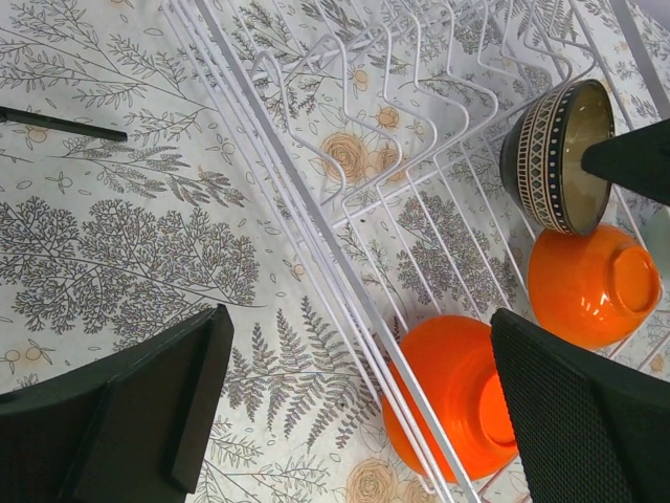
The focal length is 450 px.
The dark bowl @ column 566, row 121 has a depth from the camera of 29.6 centimeters.
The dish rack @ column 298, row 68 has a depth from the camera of 33.4 centimeters.
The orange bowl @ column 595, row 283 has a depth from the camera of 33.9 centimeters.
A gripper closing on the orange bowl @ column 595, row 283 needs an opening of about 10.2 centimeters.
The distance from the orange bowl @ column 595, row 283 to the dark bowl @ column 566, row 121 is 12.5 centimeters.
